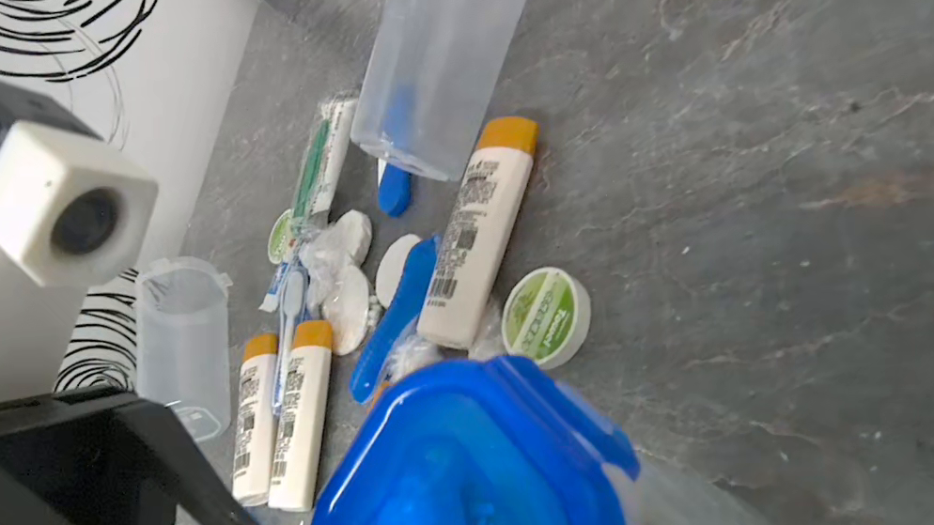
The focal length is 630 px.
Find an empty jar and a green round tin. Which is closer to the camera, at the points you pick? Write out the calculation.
Empty jar: pixel (445, 20), depth ≈ 35.7 cm
Green round tin: pixel (548, 316), depth ≈ 29.9 cm
Comparison: 29.9 < 35.7
Closer: green round tin
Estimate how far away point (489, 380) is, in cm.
12.9
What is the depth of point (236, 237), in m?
0.630
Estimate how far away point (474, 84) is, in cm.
37.0
